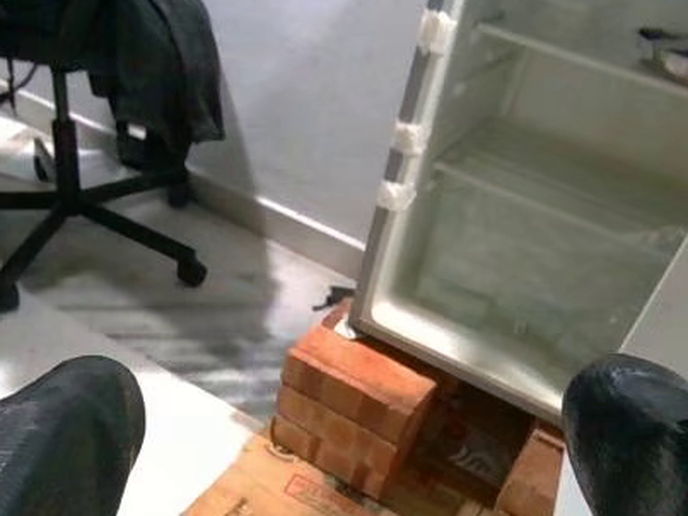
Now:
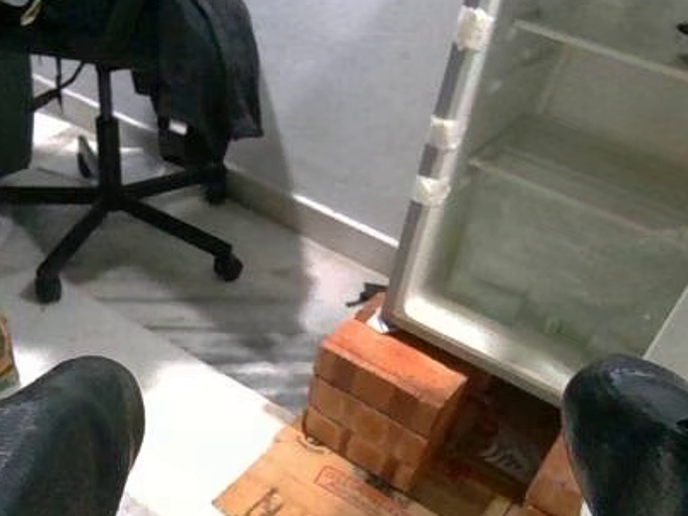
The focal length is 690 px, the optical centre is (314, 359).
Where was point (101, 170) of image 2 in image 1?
[59, 173]
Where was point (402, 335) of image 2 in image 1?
[369, 341]
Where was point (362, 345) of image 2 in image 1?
[330, 352]
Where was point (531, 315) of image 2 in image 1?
[499, 319]
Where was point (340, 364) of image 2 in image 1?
[308, 372]
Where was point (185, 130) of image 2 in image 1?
[144, 134]
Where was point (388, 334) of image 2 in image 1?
[355, 339]
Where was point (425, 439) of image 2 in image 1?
[395, 446]
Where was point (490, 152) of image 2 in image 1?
[455, 156]
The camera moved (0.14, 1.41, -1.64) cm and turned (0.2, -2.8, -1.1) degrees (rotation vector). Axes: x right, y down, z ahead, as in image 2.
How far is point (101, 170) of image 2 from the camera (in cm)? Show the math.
Match in image 1: (59, 173)
Lens distortion: small
With the camera's turn undone = (59, 173) rotated by (-0.2, 2.8, 1.1) degrees = (100, 174)
Shift in y = 174 - 170 = 4 px, too small to triangulate
Estimated depth ≈ 138.0 cm
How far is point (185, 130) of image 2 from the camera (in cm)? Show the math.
Match in image 1: (144, 134)
Lens distortion: small
With the camera's turn undone = (144, 134) rotated by (-0.2, 2.8, 1.1) degrees = (184, 136)
Shift in y = 136 - 130 = 6 px, too small to triangulate
Estimated depth ≈ 102.9 cm
